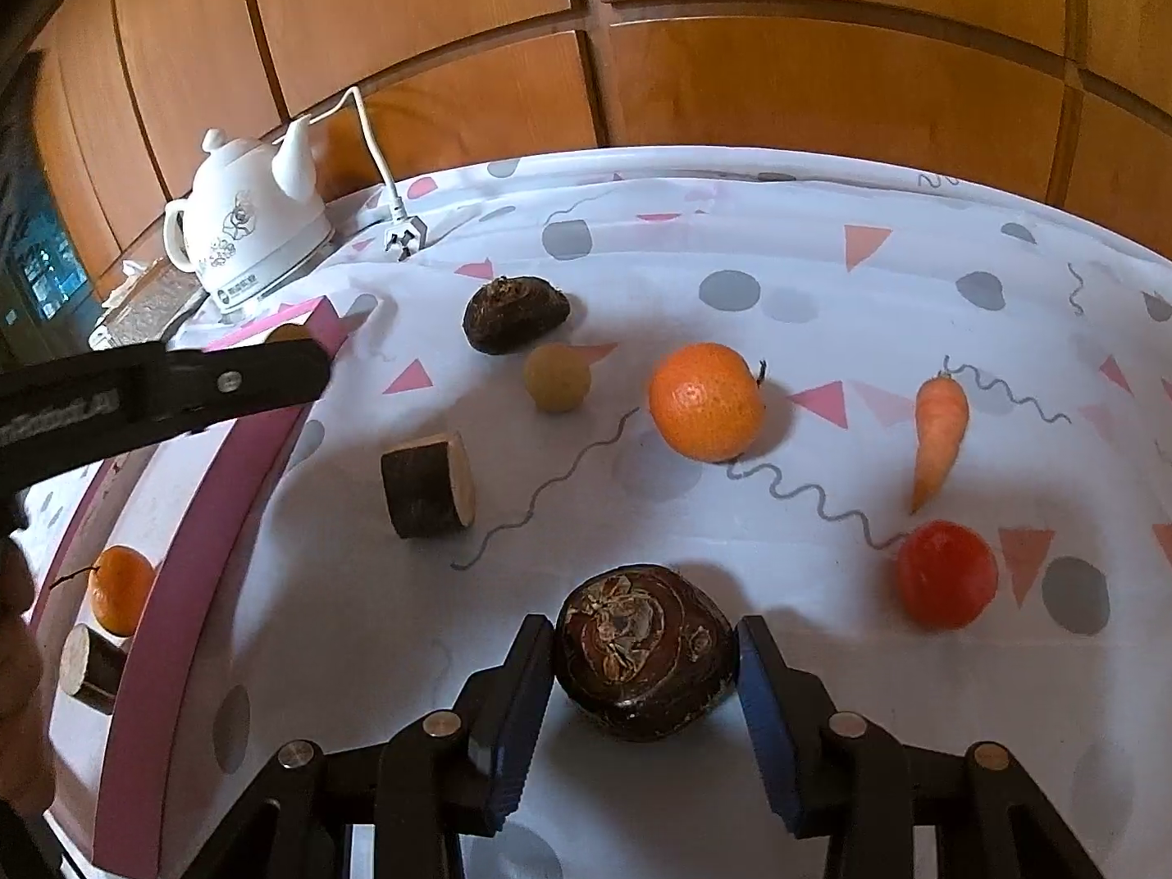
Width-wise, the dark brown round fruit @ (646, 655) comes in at 4.2 centimetres.
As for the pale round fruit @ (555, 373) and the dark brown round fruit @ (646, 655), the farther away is the pale round fruit.
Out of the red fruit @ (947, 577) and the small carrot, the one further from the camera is the small carrot.
